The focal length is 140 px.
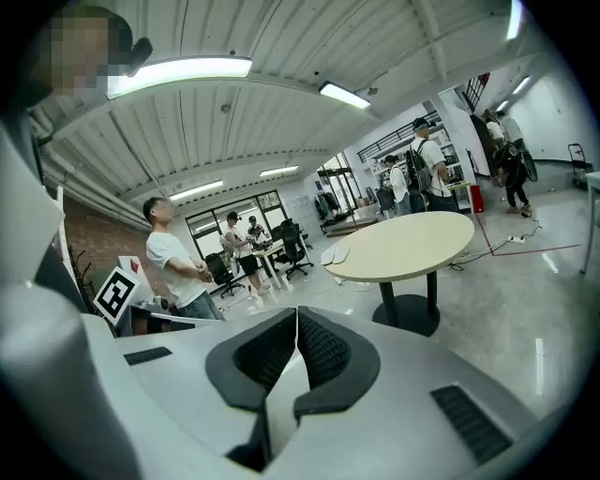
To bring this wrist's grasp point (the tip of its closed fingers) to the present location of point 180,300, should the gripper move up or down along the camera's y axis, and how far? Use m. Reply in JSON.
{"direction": "down", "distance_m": 0.428}

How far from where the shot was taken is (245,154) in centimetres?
288.2

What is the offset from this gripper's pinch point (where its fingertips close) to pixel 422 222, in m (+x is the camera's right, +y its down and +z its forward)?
(0.877, -0.160, 0.692)

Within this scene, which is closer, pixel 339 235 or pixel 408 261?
pixel 408 261

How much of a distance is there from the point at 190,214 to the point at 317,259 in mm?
4271

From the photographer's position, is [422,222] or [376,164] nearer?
[422,222]

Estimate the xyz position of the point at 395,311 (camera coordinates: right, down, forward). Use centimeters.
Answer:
(65.6, 49.5, 78.0)

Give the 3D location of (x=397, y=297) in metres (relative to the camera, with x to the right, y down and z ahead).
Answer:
(1.004, 0.596, 1.183)

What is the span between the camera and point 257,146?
279.6cm

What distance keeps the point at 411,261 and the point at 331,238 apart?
453.0 cm

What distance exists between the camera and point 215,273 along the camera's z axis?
11.008ft

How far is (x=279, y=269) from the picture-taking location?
384.6 centimetres

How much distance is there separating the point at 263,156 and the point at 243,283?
3.48 m

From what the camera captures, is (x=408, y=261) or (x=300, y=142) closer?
(x=408, y=261)

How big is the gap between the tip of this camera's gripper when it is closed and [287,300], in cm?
223.9

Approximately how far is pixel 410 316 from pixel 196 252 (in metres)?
5.19

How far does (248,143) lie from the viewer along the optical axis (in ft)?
8.41

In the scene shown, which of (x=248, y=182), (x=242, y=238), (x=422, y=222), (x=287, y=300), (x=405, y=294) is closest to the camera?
(x=422, y=222)

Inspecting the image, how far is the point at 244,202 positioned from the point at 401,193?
475.0 cm

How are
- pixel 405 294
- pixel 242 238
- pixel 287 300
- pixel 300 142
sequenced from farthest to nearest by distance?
pixel 300 142 > pixel 242 238 > pixel 287 300 > pixel 405 294

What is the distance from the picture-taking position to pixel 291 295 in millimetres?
2239

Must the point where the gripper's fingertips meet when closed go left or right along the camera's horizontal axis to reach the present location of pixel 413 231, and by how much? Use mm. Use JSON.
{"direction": "right", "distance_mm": 737}

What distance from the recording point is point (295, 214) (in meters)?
5.39

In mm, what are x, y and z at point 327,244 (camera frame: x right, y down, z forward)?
(973, 201, 4481)

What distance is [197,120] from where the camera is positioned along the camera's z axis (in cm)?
139.1

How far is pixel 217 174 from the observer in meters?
3.17

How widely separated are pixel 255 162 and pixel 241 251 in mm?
2132
